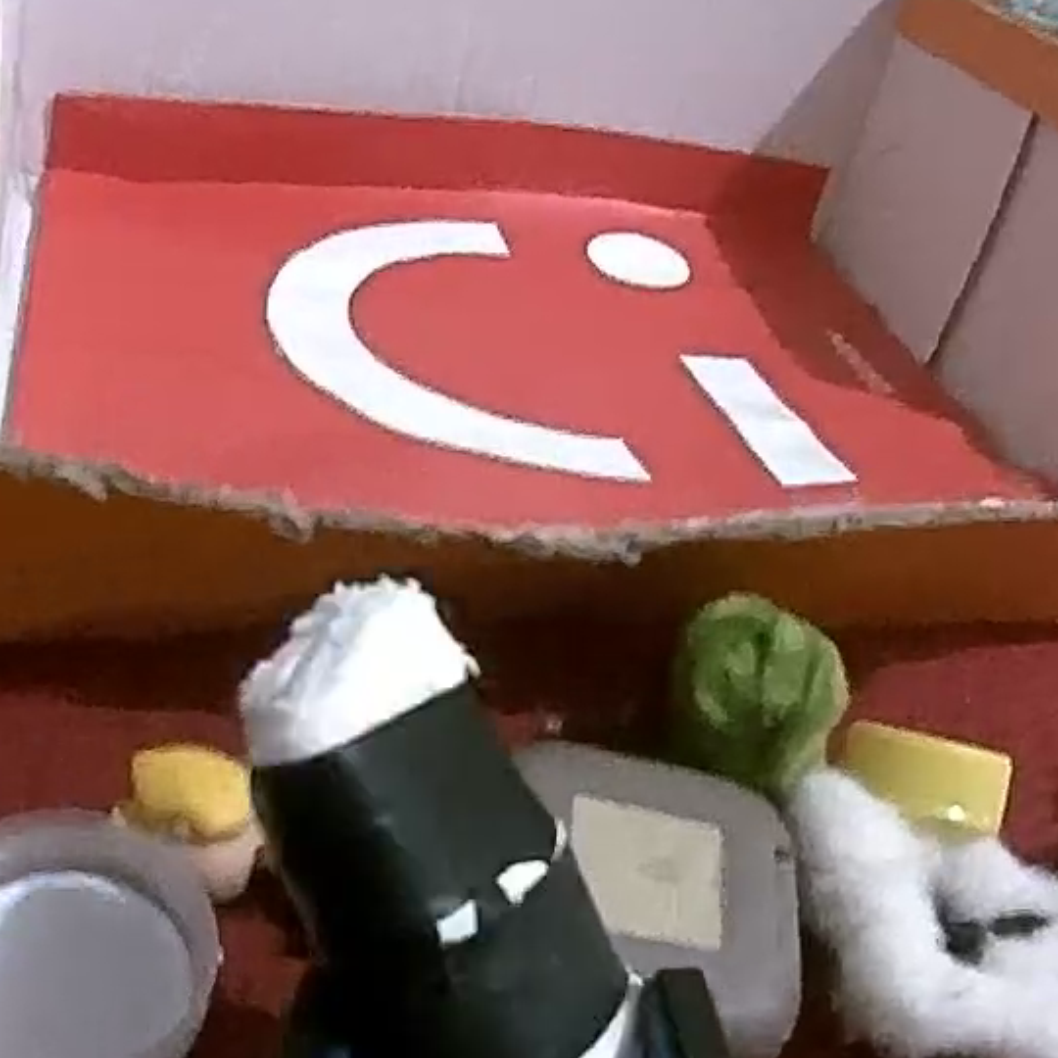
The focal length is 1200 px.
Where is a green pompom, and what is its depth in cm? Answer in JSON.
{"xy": [755, 671], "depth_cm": 17.6}
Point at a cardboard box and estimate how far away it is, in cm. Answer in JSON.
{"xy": [516, 238], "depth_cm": 34.0}
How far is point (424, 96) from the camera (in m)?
0.327
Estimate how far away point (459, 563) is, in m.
0.175
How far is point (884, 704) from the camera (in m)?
0.223
